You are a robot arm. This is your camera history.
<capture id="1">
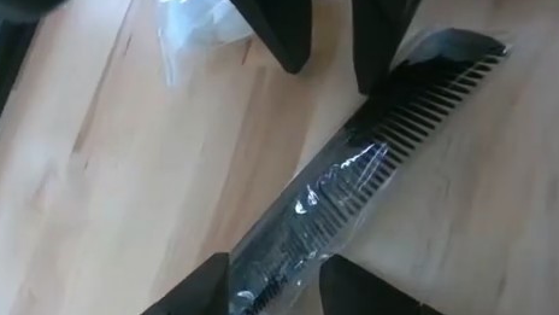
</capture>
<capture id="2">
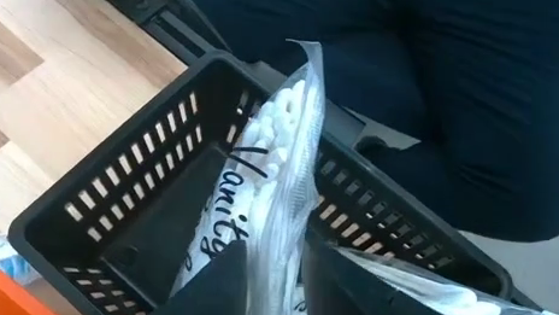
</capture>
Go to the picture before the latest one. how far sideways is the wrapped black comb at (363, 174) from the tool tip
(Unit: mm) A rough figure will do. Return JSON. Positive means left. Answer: {"left_mm": -22}
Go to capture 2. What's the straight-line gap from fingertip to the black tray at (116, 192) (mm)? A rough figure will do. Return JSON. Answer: {"result_mm": 87}
